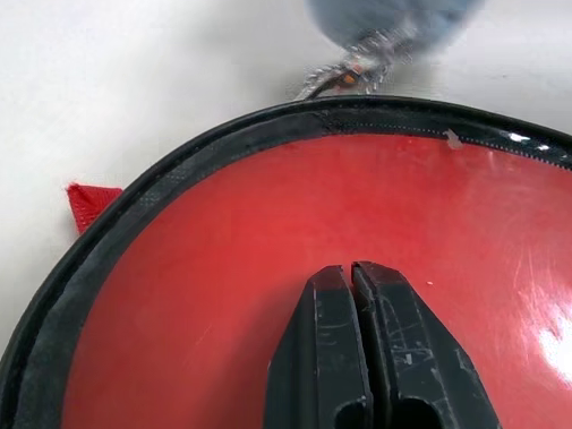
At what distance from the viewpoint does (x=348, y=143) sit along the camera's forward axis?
13.8 centimetres

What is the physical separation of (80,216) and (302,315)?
0.292 feet

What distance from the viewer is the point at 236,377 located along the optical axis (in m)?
0.09

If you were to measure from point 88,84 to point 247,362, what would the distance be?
0.14 metres

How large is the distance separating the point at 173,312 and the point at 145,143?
0.259ft

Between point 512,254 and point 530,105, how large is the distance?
86mm

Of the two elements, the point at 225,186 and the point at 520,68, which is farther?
the point at 520,68

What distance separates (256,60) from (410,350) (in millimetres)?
158

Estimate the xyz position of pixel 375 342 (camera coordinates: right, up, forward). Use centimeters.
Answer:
(1.4, -2.0, 6.8)

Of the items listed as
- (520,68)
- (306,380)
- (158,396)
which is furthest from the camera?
(520,68)

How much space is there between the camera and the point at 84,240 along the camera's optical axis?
10.9 centimetres

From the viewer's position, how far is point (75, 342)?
98mm

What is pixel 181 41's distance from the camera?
205 millimetres

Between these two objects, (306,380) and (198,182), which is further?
(198,182)

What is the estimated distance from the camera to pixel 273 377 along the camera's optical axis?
0.07m

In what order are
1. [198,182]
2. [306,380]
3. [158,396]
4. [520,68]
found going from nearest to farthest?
[306,380] < [158,396] < [198,182] < [520,68]

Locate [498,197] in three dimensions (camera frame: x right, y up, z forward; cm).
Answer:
(6.3, 0.5, 12.9)

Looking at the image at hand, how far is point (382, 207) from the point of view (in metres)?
0.12

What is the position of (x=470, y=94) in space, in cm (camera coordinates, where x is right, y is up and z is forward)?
(7.3, 4.7, 17.4)

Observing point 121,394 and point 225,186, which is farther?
point 225,186

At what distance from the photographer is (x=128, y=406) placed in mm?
90

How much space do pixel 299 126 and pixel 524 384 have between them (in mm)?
93

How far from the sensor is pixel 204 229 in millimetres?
117
